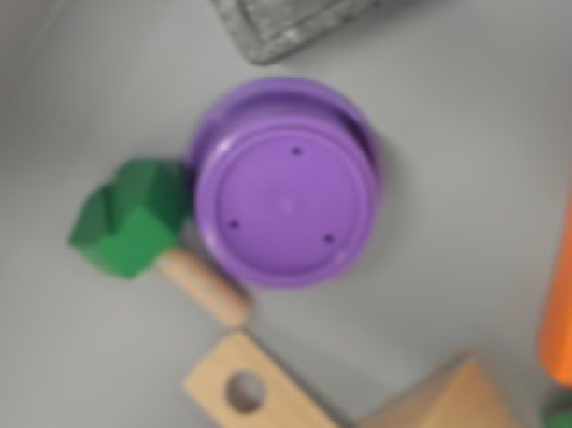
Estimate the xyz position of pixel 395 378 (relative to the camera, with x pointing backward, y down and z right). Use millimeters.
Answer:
(-306, 53, 35)

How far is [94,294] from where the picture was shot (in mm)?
291

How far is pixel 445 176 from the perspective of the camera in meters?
0.289

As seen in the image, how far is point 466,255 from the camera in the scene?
296 millimetres

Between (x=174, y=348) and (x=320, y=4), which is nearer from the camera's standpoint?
(x=320, y=4)

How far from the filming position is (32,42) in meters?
0.267

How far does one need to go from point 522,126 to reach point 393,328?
0.074 metres

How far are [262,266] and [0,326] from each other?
92mm

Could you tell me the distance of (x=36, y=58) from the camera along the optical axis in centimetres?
27.1

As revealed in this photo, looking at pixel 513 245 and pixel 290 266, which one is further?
pixel 513 245

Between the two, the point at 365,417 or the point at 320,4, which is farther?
the point at 365,417

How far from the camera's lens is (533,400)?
1.021ft

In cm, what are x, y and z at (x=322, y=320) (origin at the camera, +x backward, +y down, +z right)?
(-29.9, 3.4, 1.2)

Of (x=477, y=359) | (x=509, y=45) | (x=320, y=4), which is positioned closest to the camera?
(x=320, y=4)

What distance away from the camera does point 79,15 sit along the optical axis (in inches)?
10.54

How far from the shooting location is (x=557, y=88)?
283mm

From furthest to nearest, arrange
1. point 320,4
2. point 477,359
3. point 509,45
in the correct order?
point 477,359 > point 509,45 > point 320,4

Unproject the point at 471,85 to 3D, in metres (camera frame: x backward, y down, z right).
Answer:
(-0.282, -0.038, 0.055)

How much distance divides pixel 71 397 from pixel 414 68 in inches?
5.83

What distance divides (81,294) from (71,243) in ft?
0.100

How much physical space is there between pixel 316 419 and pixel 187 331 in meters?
0.049

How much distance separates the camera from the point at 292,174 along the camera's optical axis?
0.824 feet
